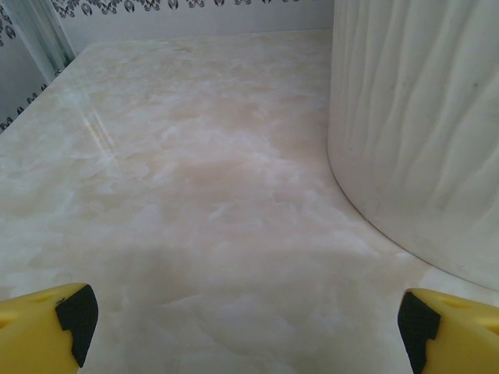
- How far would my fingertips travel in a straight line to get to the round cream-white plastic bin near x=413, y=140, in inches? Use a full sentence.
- From the end effector fingertips to the round cream-white plastic bin near x=413, y=140 it is 3.7 inches.
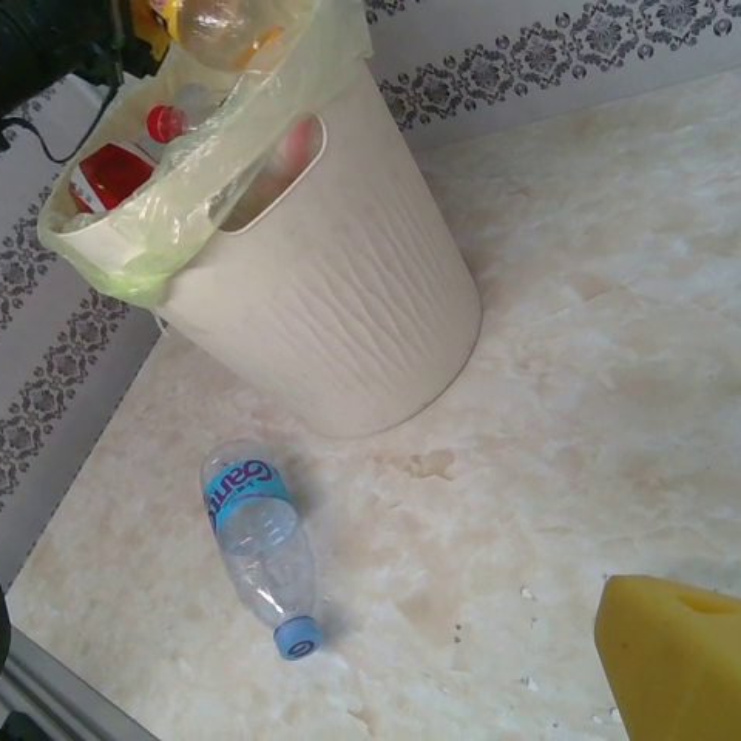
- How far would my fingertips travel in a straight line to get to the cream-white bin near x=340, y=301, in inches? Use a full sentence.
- From the end effector fingertips to the cream-white bin near x=340, y=301 it is 13.5 inches.
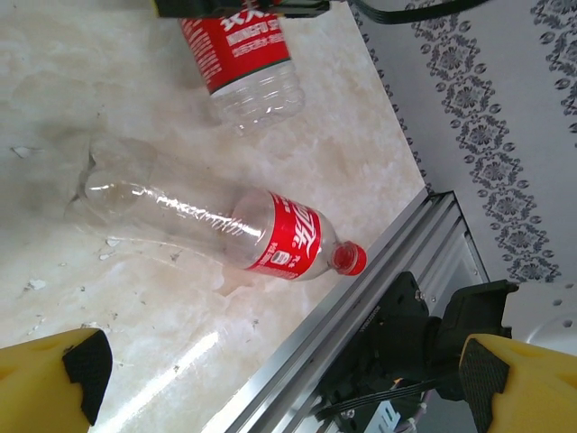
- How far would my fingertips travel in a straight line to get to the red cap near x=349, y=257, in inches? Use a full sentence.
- From the end effector fingertips to the red cap near x=349, y=257 it is 9.5 inches.
